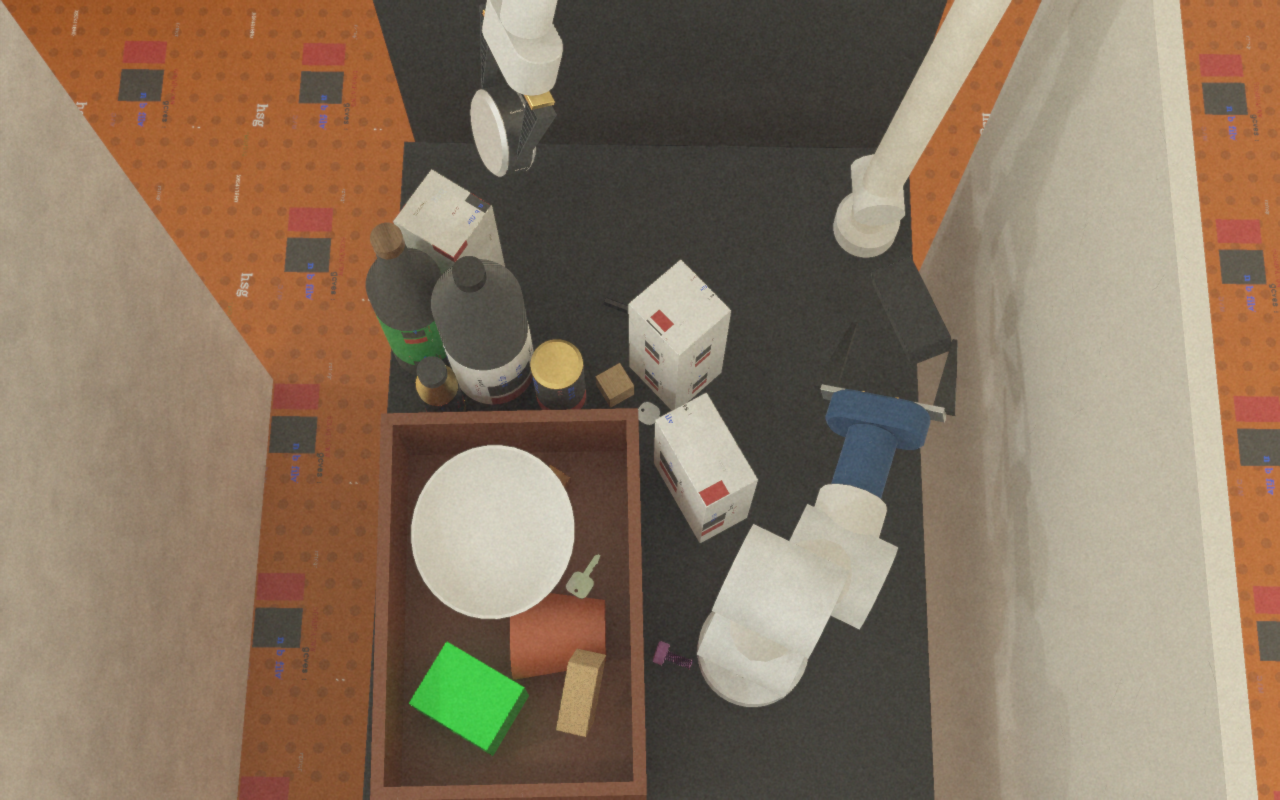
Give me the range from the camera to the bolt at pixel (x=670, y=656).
1.6m.
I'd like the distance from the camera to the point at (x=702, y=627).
1.6m.
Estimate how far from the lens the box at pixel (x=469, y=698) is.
1.6m.
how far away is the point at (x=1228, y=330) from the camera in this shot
2.8m.
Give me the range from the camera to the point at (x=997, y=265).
1.7m.
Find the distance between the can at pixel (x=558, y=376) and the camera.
1.6m.
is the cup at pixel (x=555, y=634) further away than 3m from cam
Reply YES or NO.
NO.
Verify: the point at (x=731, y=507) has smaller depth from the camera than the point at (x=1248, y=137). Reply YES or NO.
YES.
